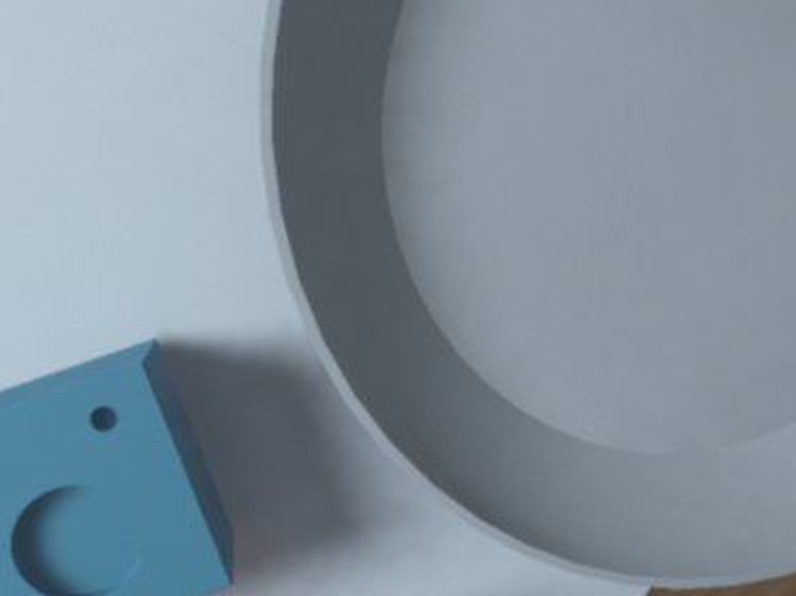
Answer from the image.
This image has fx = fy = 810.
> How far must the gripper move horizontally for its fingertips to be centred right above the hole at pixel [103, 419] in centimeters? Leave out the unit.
4
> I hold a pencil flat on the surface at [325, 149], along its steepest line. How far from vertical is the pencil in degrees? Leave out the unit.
54
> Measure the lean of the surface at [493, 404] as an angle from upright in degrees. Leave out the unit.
59
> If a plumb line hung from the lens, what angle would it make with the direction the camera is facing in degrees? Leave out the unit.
13
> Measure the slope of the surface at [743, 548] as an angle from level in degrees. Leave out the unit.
43
